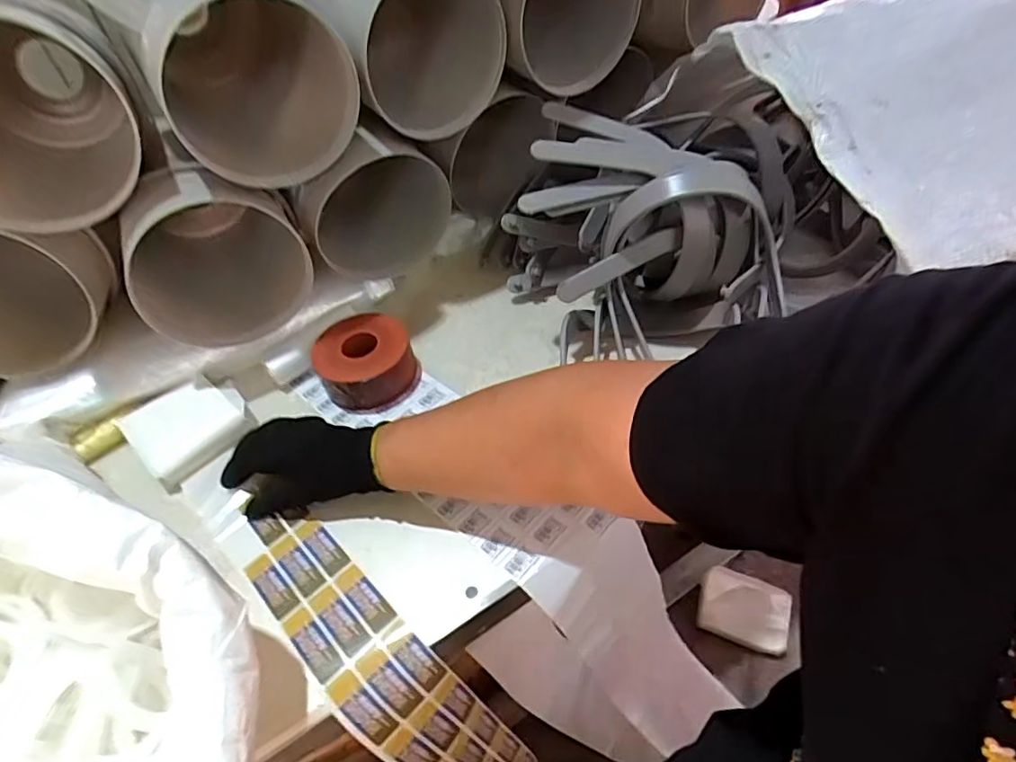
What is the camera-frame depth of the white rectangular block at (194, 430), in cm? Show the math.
Edges: (140, 459), (236, 390)
Physical size across the line of sight ≈ 11.7 cm
Size in the image = √((236 − 140)² + (459 − 390)²) = 118 px
Focal length ≈ 560 px
Distance from the camera = focal length × physical size / size in the image = 560 × 11.7 / 118 = 55.5 cm
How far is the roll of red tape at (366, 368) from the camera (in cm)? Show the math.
Edges: (311, 362), (419, 362)
Physical size across the line of sight ≈ 11.6 cm
Size in the image = 419 − 311 = 108 px
Distance from the camera = focal length × physical size / size in the image = 560 × 11.6 / 108 = 60.1 cm
